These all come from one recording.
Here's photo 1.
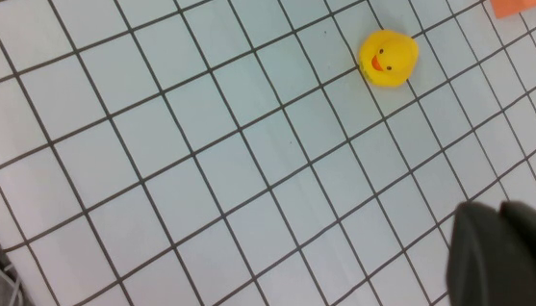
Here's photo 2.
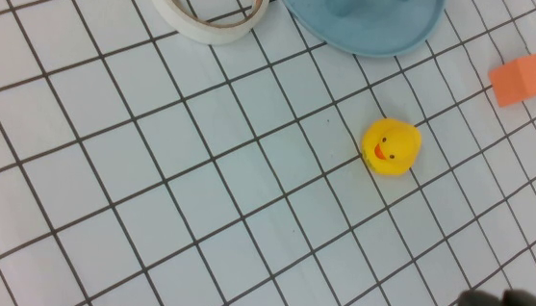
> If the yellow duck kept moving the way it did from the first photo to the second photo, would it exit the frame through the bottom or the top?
the bottom
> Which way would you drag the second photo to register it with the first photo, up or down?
up
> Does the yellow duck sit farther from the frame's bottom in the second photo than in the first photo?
no
